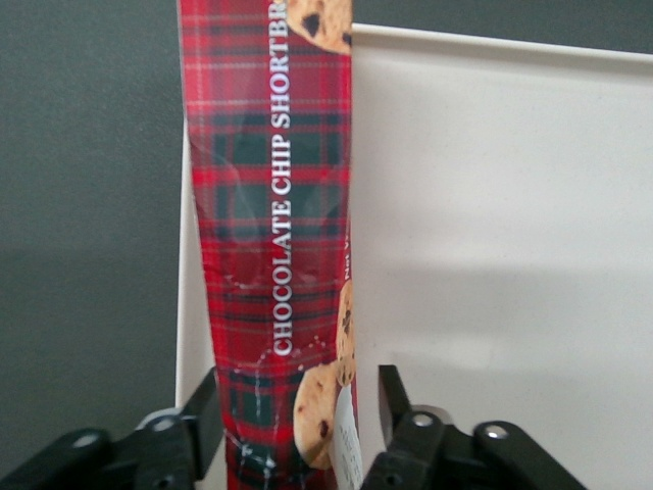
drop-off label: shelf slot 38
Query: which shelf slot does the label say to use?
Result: slot 38
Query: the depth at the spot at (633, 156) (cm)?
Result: approx. 19.1 cm
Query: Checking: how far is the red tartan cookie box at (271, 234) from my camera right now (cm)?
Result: approx. 9.0 cm
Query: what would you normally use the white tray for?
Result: holding or carrying things
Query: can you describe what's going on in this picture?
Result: a red tartan pack of chocolate chip shortbread sits between two black gripper fingers. behind it is a white tray, which looks empty where it can be seen. the tray is on a dark grey surface.
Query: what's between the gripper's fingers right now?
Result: a red tartan shortbread pack
